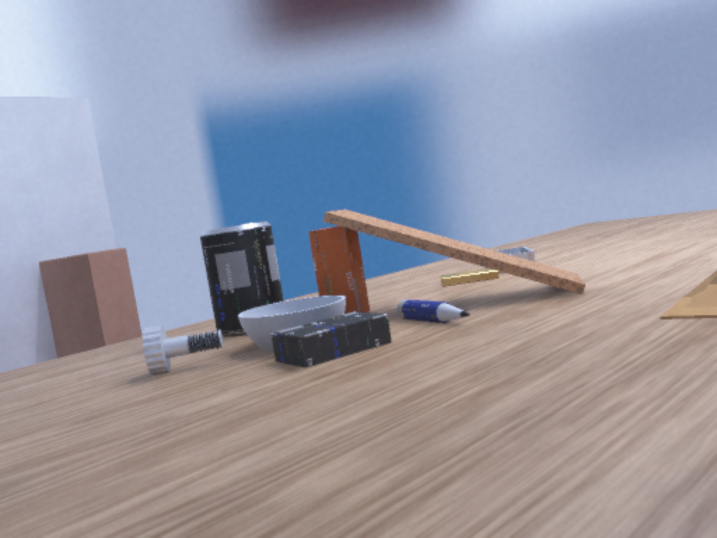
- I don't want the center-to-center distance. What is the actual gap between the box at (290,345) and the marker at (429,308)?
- approx. 57 mm
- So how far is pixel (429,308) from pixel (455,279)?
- approx. 247 mm
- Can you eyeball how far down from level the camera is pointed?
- approx. 5°
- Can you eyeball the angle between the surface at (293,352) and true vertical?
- approx. 0°
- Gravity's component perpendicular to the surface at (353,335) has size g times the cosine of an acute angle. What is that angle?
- approx. 90°
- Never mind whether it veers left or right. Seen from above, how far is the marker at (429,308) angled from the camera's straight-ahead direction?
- approx. 29°
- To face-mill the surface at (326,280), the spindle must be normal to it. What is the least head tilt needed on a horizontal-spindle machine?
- approx. 0°
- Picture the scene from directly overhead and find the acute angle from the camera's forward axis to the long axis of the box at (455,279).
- approx. 84°
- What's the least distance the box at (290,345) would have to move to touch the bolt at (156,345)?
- approx. 53 mm
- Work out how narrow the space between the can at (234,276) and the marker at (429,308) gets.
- approx. 138 mm
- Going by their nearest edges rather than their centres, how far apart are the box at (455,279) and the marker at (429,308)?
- approx. 196 mm
